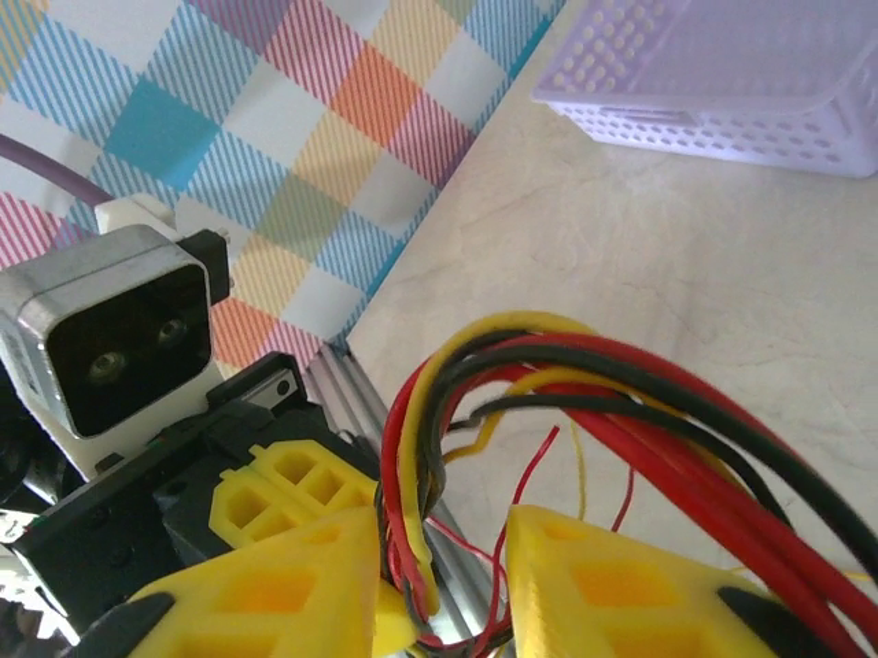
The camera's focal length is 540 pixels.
(1) Give me the fingertip distance to the lilac basket at (745, 81). Report lengths in mm.
Solution: 432
